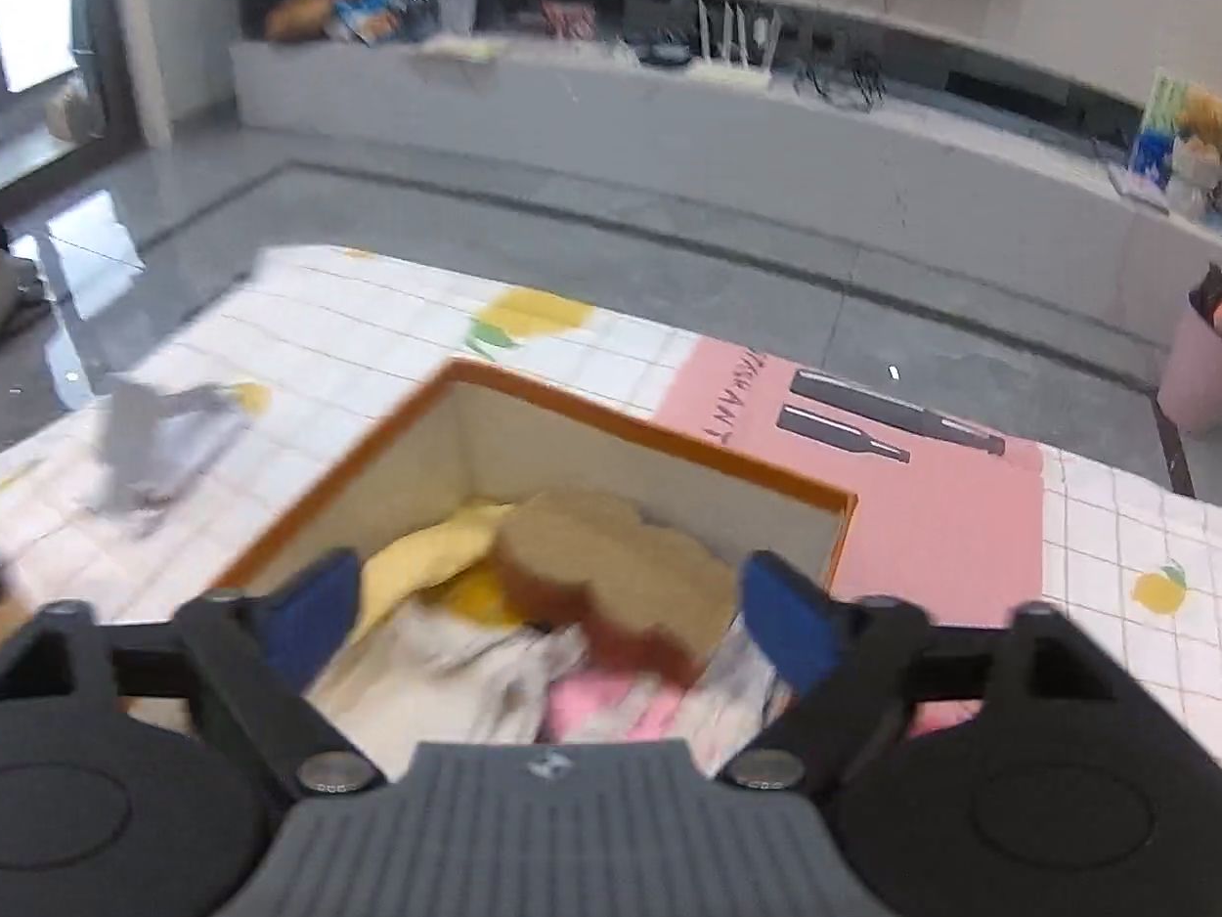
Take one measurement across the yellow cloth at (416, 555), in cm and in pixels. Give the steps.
True span ≈ 2.9 cm
Endpoints: (404, 535), (437, 586)
Span in the image = √((437 - 404)² + (586 - 535)²) = 61 px
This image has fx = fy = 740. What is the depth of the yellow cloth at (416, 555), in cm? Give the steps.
Distance = focal length · true span / span in the image = 740 · 2.9 / 61 = 35.2 cm
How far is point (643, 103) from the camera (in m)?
1.61
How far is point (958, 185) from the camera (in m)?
1.36
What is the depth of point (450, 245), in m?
1.57
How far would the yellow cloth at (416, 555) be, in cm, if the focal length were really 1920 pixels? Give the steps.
Distance = focal length · true span / span in the image = 1920 · 2.9 / 61 = 91.3 cm
